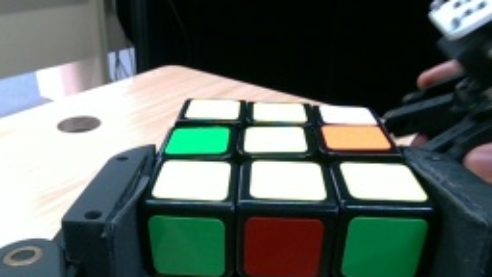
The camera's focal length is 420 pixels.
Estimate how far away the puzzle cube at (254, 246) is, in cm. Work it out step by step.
Real size ≈ 5.7 cm
Edge pixels: (144, 239), (426, 257)
Size in the image = √((426 - 144)² + (257 - 239)²) = 283 px
Depth = focal length × real size / size in the image = 420 × 5.7 / 283 = 8.5 cm
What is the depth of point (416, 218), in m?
0.080
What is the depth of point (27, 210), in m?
0.334
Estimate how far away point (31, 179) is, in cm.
37.3
